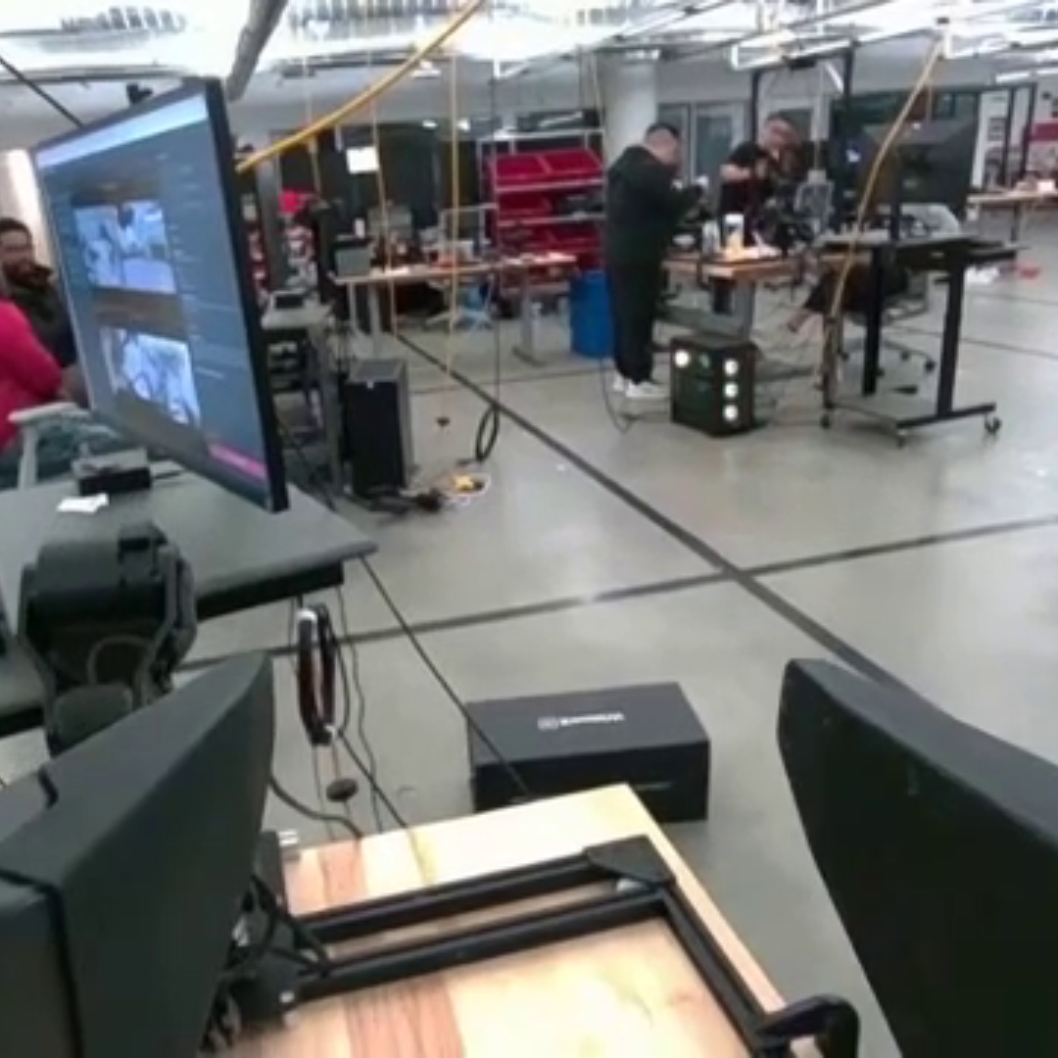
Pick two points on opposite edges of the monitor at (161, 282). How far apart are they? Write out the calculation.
Physical size ~ 41.6 cm
Edges: (125, 113), (203, 475)
Apparent size = sqrt((203 - 125)**2 + (475 - 113)**2) = 370 px
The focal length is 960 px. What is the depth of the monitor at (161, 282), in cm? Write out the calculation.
Depth = focal length * physical size / apparent size = 960 * 41.6 / 370 = 107.9 cm
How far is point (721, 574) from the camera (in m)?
3.536
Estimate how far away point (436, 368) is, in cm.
640.8
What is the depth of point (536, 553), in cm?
382.5
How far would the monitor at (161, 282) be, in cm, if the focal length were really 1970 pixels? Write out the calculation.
Depth = focal length * physical size / apparent size = 1970 * 41.6 / 370 = 221.5 cm
